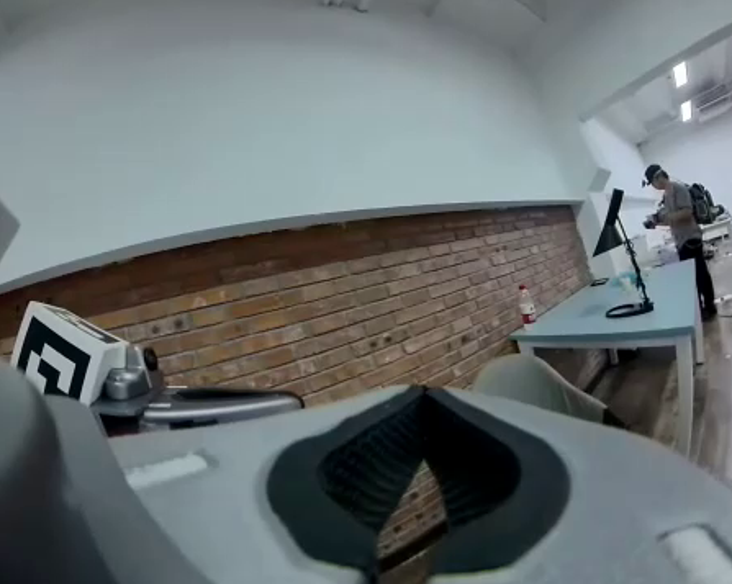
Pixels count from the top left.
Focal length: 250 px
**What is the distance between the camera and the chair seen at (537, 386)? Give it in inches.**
27.3

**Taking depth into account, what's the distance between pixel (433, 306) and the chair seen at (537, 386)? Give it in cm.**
50.8

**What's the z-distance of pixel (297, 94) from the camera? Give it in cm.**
79.7

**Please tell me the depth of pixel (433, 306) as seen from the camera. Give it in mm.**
1003

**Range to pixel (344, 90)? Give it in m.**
0.861

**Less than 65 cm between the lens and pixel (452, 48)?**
No

